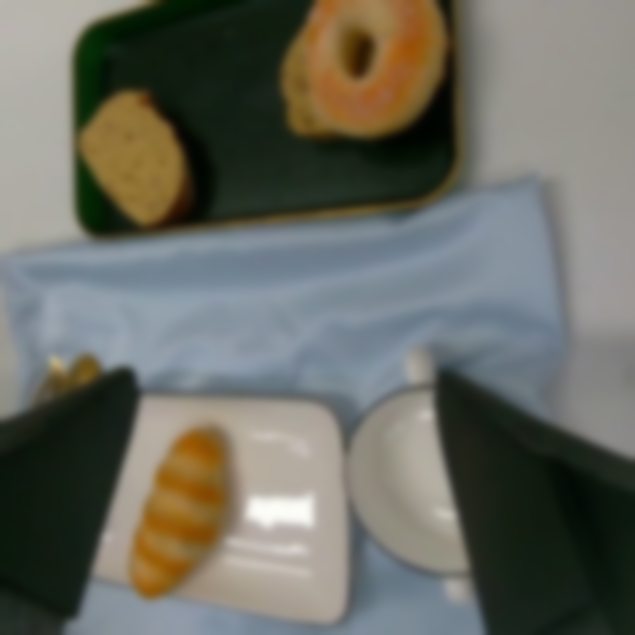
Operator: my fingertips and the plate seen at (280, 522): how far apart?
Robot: About 24.9 cm.
